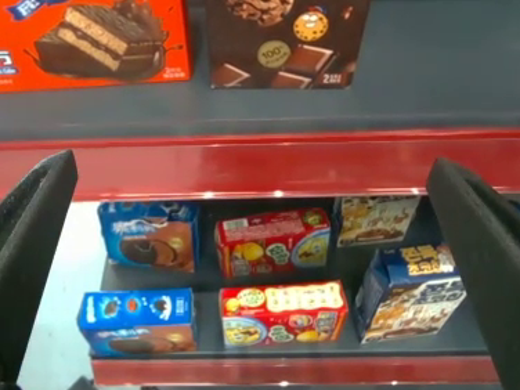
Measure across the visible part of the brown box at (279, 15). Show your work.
Actual span ≈ 8.3 cm
Opposite edges: (206, 15), (365, 15)
Span in pixels = 365 − 206 = 159 px
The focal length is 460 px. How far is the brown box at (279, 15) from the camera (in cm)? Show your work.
Depth = focal length × actual span / span in pixels = 460 × 8.3 / 159 = 24.0 cm
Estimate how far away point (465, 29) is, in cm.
31.5
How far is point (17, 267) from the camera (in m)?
0.093
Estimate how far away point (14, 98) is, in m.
0.287
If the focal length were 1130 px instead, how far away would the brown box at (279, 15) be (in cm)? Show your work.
Depth = focal length × actual span / span in pixels = 1130 × 8.3 / 159 = 59.0 cm
